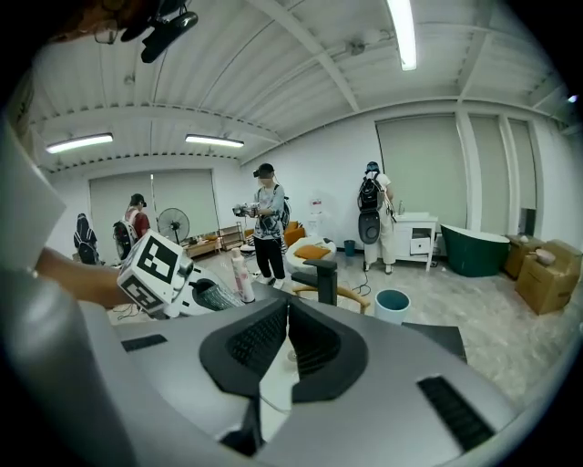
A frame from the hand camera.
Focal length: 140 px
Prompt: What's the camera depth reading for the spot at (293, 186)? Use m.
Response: 3.34 m.

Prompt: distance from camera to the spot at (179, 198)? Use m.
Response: 3.23 m.

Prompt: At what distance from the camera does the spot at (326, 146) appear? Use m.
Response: 2.63 m.

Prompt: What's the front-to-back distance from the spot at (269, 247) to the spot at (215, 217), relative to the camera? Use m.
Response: 2.44 m.

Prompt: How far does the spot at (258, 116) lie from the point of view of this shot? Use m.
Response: 2.18 m.

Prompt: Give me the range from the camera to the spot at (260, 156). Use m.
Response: 3.76 m.

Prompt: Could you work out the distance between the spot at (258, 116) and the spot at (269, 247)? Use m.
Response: 2.52 m.

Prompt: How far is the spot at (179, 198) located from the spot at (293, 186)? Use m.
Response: 3.24 m.

